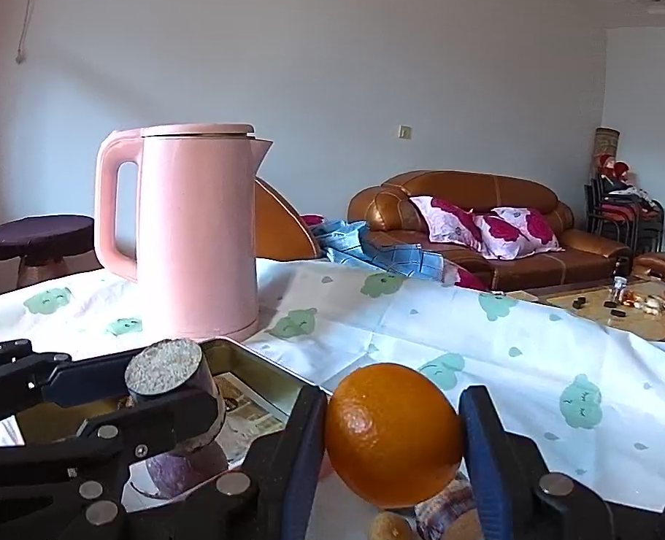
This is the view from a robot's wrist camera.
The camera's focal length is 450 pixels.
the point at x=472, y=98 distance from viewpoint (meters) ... 3.2
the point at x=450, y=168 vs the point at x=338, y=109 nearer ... point at x=338, y=109
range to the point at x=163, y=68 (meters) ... 2.2
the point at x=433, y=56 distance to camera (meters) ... 2.9
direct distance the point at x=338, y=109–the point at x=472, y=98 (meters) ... 1.2
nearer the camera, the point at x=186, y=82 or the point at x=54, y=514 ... point at x=54, y=514
